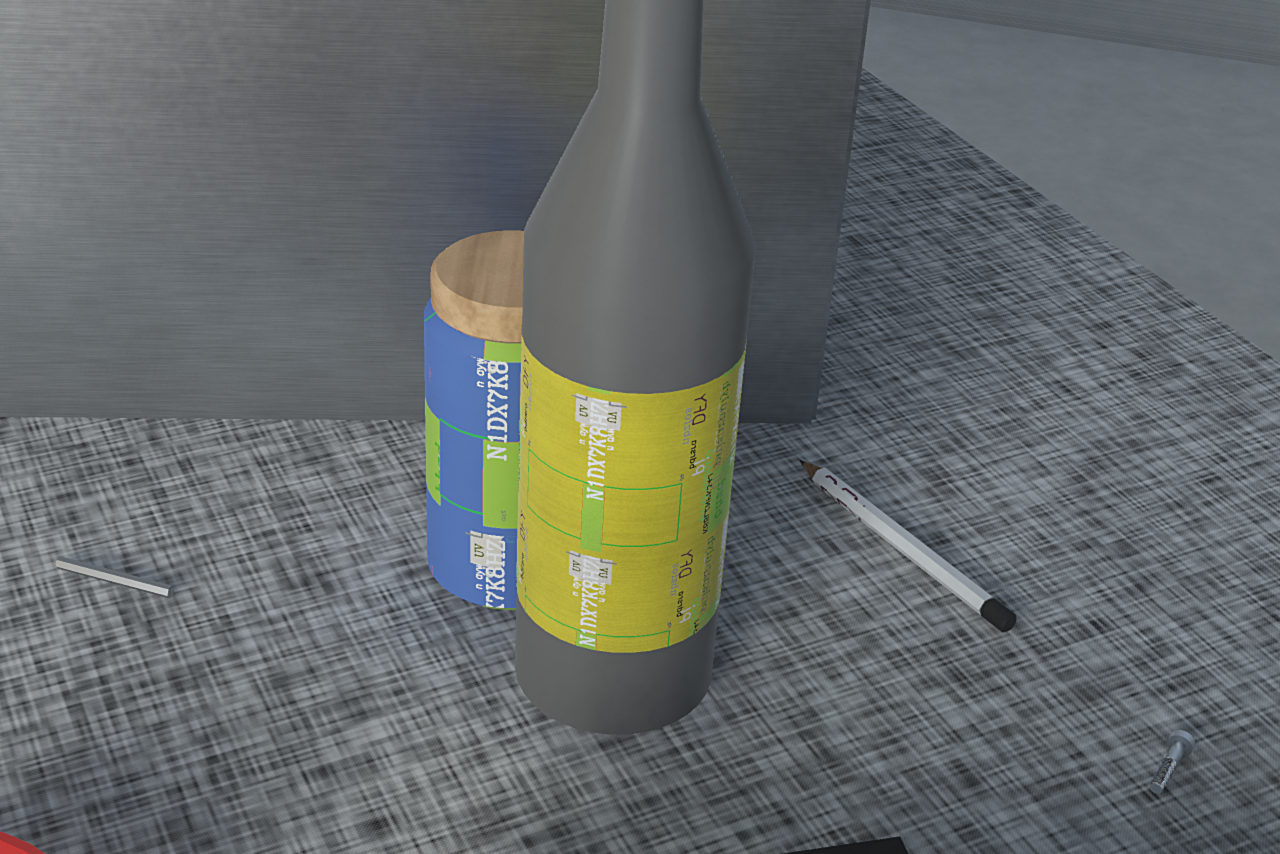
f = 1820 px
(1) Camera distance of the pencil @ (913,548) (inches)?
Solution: 29.8
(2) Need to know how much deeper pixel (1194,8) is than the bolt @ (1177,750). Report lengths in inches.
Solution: 106.3
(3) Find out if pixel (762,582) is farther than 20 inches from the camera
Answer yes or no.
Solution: yes
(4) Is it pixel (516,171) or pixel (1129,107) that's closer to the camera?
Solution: pixel (516,171)
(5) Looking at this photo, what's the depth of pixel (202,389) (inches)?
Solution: 32.0
